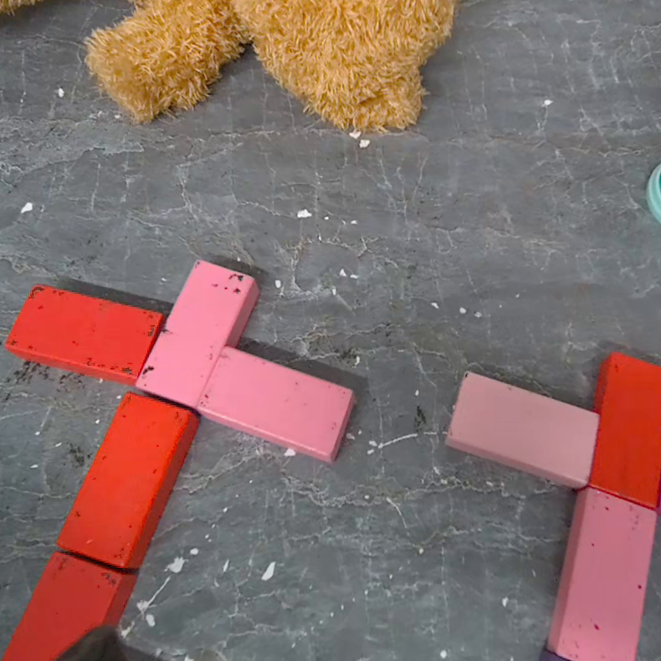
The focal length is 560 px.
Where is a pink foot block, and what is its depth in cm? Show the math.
Location: (521, 429)
Edges: (454, 408), (593, 453)
Size in pixels = √((593 - 454)² + (453 - 408)²) = 146 px
Actual size ≈ 6.1 cm
Distance = focal length × actual size / size in pixels = 560 × 6.1 / 146 = 23.4 cm
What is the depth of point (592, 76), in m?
0.325
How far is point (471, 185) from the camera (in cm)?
29.6
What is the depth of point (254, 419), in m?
0.235
